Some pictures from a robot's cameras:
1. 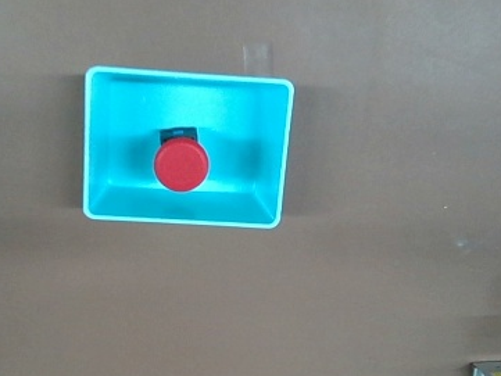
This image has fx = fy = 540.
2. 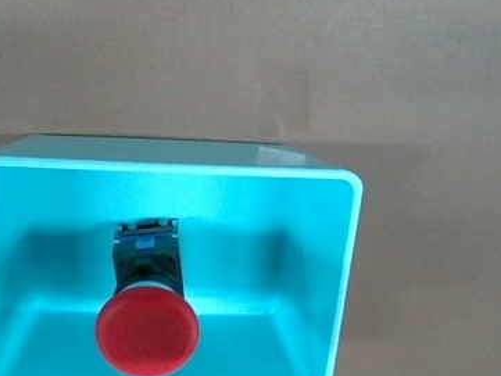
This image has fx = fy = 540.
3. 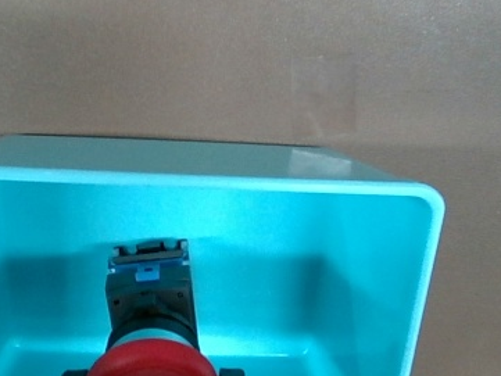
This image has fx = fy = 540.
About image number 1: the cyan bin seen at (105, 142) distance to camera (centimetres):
42.4
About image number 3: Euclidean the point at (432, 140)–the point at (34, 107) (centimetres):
14.9
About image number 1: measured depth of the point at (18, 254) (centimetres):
44.6
